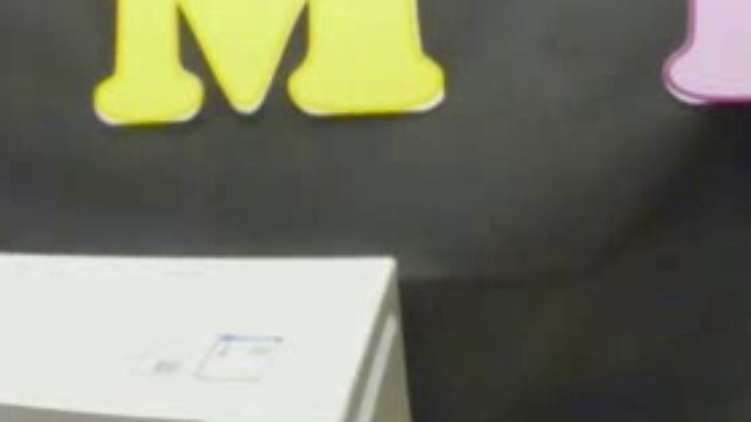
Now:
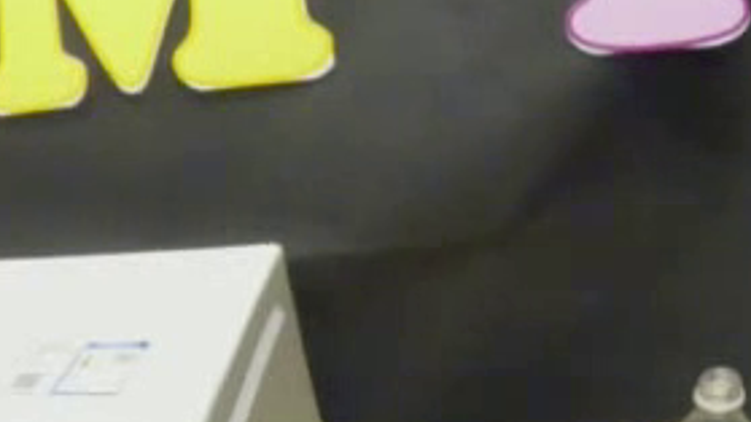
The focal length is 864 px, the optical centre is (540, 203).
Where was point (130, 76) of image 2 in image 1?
[245, 96]
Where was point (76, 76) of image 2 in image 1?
[192, 92]
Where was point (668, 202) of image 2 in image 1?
[745, 241]
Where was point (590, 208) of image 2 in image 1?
[673, 243]
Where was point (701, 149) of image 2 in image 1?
out of view
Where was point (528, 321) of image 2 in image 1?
[607, 346]
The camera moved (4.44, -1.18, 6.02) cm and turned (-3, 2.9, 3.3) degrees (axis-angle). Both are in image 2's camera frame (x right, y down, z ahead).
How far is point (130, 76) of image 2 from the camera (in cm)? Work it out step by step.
Match in image 1: (245, 96)
Lens distortion: too large to triangulate
Depth ≈ 74.9 cm
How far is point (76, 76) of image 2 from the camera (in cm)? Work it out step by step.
Match in image 1: (192, 92)
Lens distortion: too large to triangulate
Depth ≈ 73.8 cm
